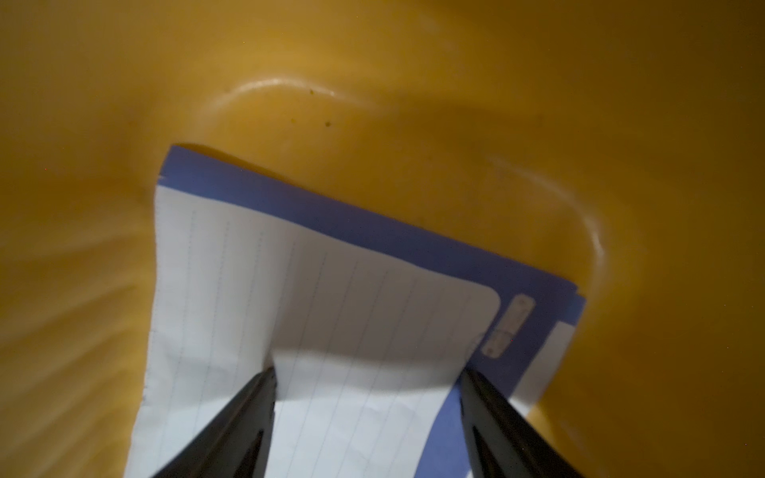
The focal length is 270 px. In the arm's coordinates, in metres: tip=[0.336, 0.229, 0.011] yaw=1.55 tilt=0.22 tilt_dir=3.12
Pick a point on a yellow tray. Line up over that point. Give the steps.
Yellow tray: at (476, 106)
Spot straight below the gripper: (373, 386)
Gap right in the picture ≈ 0.027 m
Gap up in the picture ≈ 0.086 m
Picture right, in the arm's axes = (cos(yaw), sin(yaw)) = (cos(1.55), sin(1.55)) = (0.021, 1.000)
Picture up, in the arm's axes = (-sin(yaw), cos(yaw)) = (-1.000, 0.021)
Move = gap right * picture right + gap up * picture up = 0.027 * (0.021, 1.000) + 0.086 * (-1.000, 0.021) = (-0.085, 0.029) m
Target = tip + move = (0.336, 0.229) + (-0.085, 0.029) = (0.251, 0.258) m
Length of the move = sqrt((-0.085)^2 + 0.029^2) = 0.090 m
Lined up before the move (within 0.02 m)? 0.090 >= 0.02, so no
